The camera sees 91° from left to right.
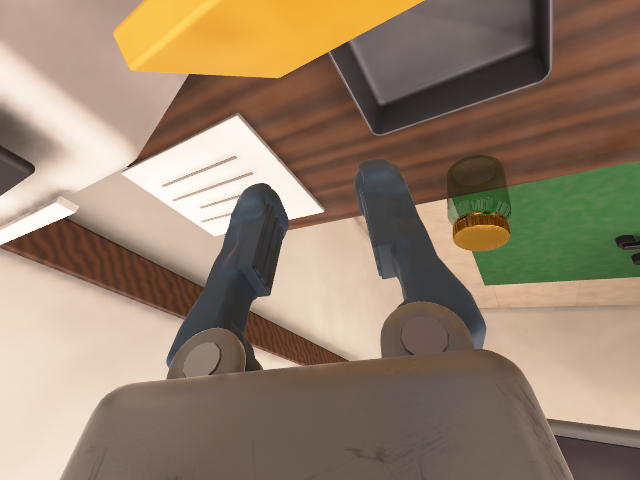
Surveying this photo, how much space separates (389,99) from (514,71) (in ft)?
0.37

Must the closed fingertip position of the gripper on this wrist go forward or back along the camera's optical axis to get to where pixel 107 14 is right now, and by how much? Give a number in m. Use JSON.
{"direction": "forward", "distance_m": 0.091}

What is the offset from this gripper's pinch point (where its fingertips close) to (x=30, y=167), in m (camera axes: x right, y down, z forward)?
(-0.170, -0.026, 0.061)

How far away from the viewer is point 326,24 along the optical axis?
0.437 feet

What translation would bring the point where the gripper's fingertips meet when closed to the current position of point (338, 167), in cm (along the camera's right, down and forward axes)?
(2.6, -8.5, 31.6)

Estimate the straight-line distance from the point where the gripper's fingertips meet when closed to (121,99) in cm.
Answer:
18.2

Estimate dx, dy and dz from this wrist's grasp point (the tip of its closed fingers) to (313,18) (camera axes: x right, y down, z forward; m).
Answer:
(-0.002, -0.071, 0.001)

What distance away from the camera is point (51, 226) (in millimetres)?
610

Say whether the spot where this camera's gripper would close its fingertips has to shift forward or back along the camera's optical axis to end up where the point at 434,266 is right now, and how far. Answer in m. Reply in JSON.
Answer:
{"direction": "back", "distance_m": 0.045}

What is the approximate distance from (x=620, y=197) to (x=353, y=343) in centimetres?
136.9

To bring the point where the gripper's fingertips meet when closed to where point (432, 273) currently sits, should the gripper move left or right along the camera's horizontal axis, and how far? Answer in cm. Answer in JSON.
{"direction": "right", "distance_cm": 2.7}

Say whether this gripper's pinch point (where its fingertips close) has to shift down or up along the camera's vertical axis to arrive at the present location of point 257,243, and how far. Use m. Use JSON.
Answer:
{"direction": "down", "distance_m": 0.018}

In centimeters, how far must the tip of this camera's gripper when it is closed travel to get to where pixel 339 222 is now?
156.9

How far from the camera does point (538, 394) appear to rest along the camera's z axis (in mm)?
2215

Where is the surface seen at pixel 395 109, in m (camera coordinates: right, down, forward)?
(0.078, -0.135, 0.323)

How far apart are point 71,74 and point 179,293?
706mm

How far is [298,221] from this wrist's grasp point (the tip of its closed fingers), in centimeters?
45.8

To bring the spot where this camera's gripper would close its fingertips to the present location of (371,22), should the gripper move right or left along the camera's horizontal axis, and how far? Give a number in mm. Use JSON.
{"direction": "right", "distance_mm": 25}

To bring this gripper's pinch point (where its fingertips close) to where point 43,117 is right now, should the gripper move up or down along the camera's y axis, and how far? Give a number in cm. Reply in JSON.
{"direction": "up", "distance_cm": 5.7}

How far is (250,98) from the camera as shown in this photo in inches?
14.31
